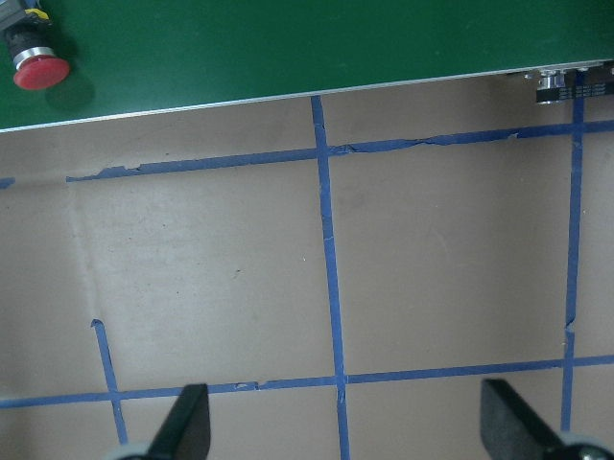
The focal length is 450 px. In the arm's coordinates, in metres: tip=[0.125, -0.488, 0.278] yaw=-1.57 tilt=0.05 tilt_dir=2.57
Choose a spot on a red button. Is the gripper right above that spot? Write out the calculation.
Red button: pixel (41, 72)
Where the gripper would land: (329, 244)
Error right in the image ≈ -0.212 m
Error up in the image ≈ 0.152 m
Image right, in the arm's axes = (cos(yaw), sin(yaw)) = (cos(-1.57), sin(-1.57)) = (0.001, -1.000)
Image up, in the arm's axes = (-sin(yaw), cos(yaw)) = (1.000, 0.001)
Move = error right × image right + error up × image up = -0.212 × (0.001, -1.000) + 0.152 × (1.000, 0.001) = (0.152, 0.212) m
Goal = tip + move = (0.125, -0.488) + (0.152, 0.212) = (0.277, -0.276) m
Distance to move = √(0.152² + 0.212²) = 0.261 m
Lined up (within 0.02 m)? 0.261 ≥ 0.02, so no
